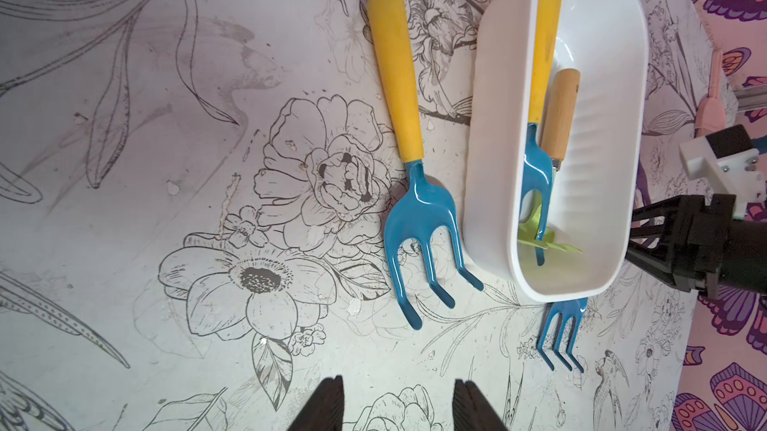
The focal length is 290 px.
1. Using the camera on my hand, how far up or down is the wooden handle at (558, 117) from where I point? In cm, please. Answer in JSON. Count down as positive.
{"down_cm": -5.5}
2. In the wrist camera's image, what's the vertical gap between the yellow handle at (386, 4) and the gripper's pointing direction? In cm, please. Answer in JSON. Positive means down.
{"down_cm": -12.6}
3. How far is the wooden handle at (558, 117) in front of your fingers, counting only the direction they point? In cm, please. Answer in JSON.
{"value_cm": 23.3}
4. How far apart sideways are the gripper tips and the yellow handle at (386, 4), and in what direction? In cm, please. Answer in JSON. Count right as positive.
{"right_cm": -0.8}
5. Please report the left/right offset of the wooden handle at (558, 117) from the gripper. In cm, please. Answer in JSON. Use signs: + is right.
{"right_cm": 15.3}
